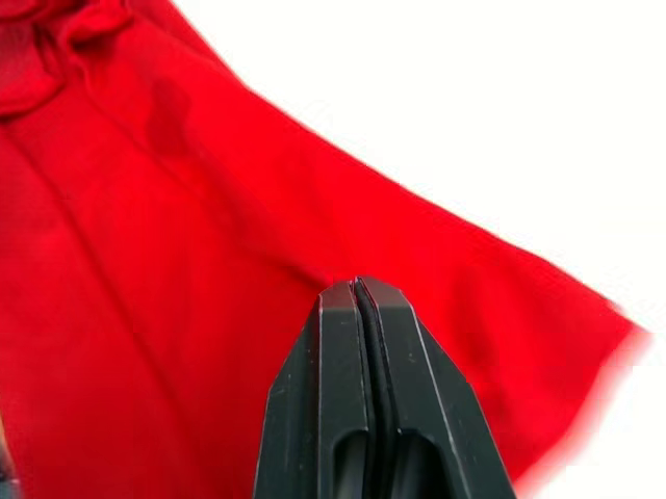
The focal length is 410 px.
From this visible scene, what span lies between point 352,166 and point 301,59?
0.081 metres

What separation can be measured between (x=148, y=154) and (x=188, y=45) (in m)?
0.071

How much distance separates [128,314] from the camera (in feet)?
0.485

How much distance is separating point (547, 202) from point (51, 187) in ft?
0.696

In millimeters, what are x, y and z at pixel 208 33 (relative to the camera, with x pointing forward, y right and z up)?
(232, -72, 122)

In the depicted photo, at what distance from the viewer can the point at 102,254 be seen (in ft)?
0.533

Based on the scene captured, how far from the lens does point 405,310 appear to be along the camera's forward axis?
0.073 metres

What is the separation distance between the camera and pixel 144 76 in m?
0.207

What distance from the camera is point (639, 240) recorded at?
131mm

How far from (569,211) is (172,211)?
0.499 feet

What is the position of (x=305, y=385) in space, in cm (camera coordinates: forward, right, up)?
(6.3, -0.4, -2.1)

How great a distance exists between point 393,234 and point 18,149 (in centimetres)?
20.6

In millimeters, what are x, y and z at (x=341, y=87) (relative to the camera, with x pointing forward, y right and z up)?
(192, 4, 75)

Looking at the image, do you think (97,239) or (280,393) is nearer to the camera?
(280,393)

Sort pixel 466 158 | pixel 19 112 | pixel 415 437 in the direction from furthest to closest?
pixel 19 112 > pixel 466 158 > pixel 415 437

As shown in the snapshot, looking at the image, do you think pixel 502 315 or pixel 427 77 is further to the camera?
pixel 427 77

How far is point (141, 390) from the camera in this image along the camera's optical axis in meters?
0.131

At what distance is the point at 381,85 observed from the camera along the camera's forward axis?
18.7cm

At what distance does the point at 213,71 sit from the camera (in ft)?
0.652

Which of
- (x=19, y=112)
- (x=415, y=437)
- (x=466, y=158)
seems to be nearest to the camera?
(x=415, y=437)

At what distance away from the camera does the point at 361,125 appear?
0.585 feet

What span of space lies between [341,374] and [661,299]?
11.1 centimetres

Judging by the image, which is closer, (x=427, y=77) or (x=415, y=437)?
(x=415, y=437)
